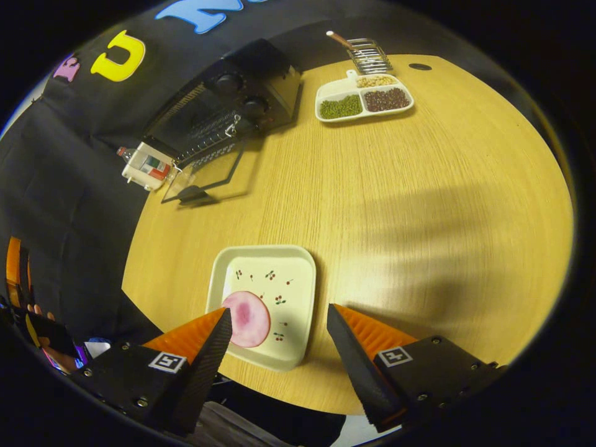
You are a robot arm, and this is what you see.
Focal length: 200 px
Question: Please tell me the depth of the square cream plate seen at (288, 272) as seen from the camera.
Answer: Roughly 21.5 cm.

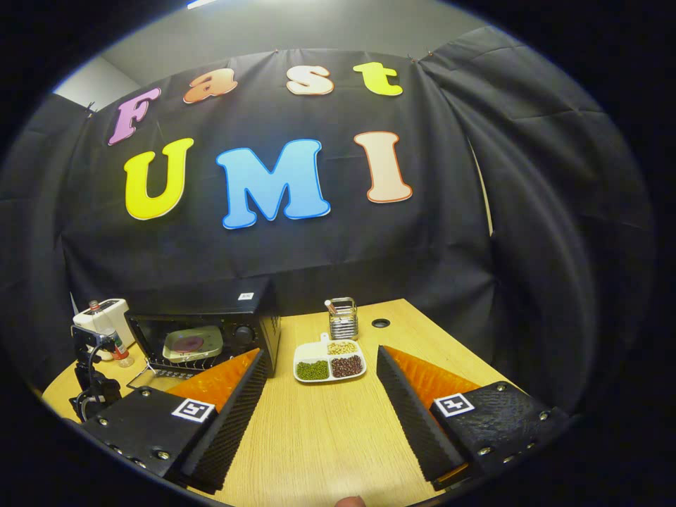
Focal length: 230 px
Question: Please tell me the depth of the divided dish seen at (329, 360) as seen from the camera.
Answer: Roughly 46.1 cm.

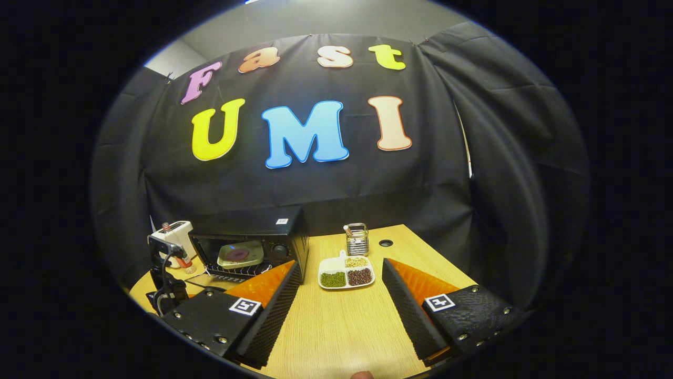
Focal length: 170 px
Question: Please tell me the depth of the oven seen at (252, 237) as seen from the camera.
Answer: Roughly 36.9 cm.

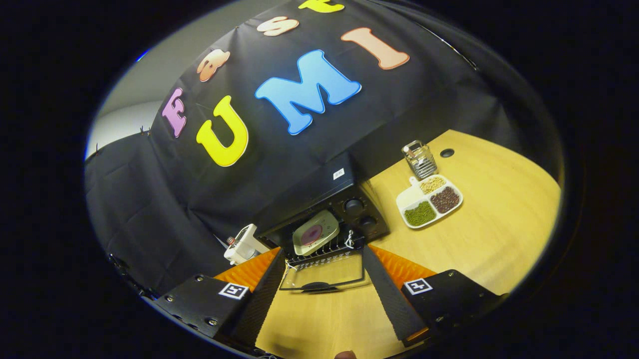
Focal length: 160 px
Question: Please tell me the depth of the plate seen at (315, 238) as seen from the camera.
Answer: Roughly 41.7 cm.

